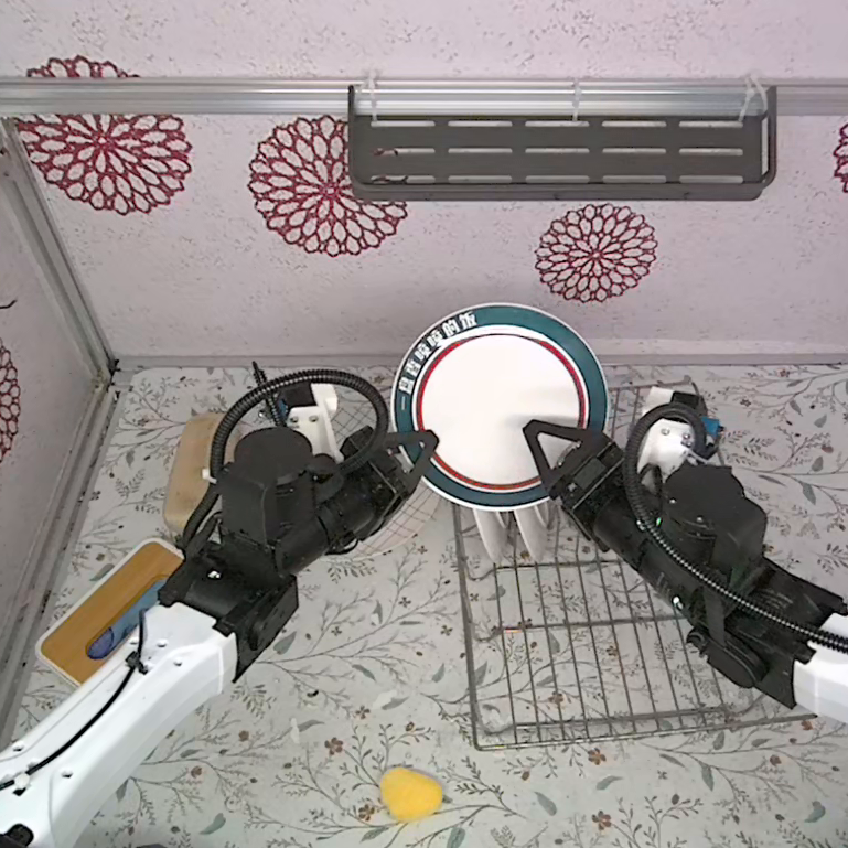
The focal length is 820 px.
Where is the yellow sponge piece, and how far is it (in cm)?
(410, 795), 82.8 cm
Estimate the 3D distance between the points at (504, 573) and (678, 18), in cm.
66.0
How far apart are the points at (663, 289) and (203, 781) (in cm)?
87.7
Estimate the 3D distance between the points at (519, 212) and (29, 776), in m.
0.87
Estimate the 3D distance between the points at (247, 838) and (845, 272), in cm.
105.2
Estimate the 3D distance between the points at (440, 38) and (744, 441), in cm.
65.9
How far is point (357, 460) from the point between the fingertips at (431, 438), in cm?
10.7
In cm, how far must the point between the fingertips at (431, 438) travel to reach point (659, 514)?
25.9
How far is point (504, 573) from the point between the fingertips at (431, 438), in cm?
29.8
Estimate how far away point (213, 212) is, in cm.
107.7
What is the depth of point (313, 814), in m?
0.83
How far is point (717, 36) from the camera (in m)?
0.91
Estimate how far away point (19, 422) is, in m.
1.05
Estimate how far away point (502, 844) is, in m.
0.82
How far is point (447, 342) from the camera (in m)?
0.78
